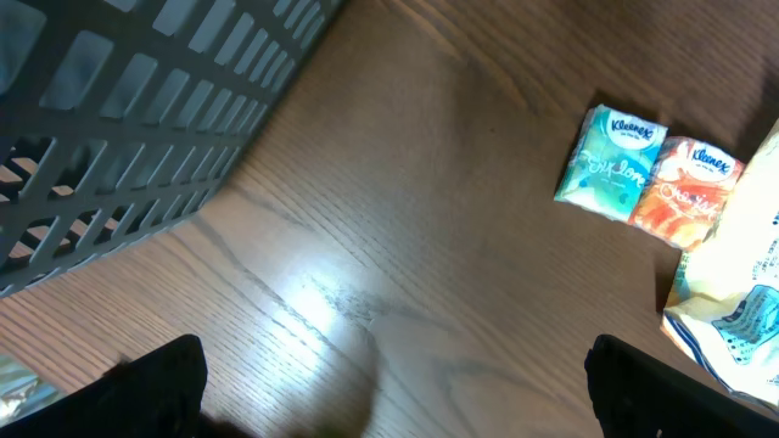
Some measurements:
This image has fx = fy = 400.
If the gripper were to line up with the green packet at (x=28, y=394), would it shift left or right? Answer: Left.
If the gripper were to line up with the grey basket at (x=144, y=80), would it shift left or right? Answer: Left.
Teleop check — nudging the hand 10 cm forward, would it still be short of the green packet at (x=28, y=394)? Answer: Yes.
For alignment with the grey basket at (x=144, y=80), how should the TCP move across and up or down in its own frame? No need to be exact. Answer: 10 cm left / 5 cm up.
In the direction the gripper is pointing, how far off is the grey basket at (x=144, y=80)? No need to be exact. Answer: 9 cm.
